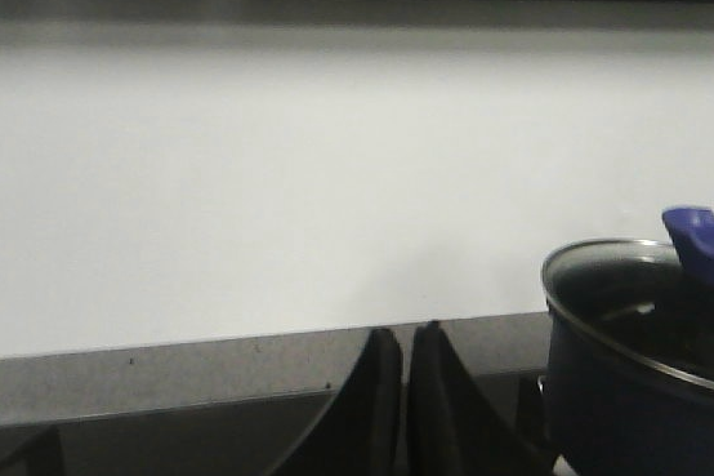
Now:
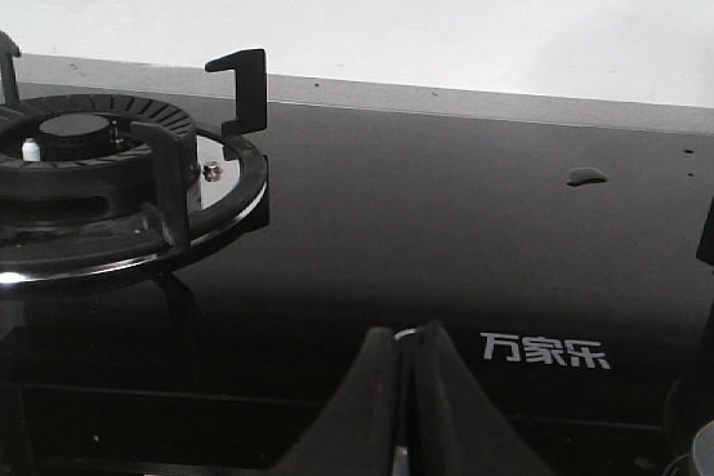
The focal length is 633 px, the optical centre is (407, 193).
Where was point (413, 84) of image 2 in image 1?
[235, 336]
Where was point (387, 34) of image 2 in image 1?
[202, 296]
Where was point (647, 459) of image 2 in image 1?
out of view
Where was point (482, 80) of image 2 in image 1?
[304, 322]
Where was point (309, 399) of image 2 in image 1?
out of view
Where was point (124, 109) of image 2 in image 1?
out of view
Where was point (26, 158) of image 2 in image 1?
out of view
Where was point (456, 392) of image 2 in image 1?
on the gripper
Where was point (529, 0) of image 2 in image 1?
[337, 249]
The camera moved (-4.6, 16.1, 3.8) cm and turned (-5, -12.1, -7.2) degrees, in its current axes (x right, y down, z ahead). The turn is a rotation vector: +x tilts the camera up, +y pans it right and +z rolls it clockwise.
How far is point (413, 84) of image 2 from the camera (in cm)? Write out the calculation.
In image 1: (235, 336)
Lens distortion: small
With the camera's turn undone = (235, 336) rotated by (5, 12.1, 7.2) degrees = (362, 262)
Parallax in y = 262 − 84 = 178 px
Pixels from centre = 262 − 193 = 69 px
Depth = (focal length × move down − pixels from centre × move ahead) / parallax = (633 × 16.1 − 69 × 3.8) / 178 = (10191.3 − 262.2) / 178 = 9929.1 / 178 = 55.8 cm
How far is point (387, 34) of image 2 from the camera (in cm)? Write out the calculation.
In image 1: (202, 296)
Lens distortion: small
With the camera's turn undone = (202, 296) rotated by (5, 12.1, 7.2) degrees = (336, 220)
Parallax in y = 220 − 34 = 186 px
Pixels from centre = 220 − 193 = 27 px
Depth = (focal length × move down − pixels from centre × move ahead) / parallax = (633 × 16.1 − 27 × 3.8) / 186 = (10191.3 − 102.6) / 186 = 10088.7 / 186 = 54.2 cm
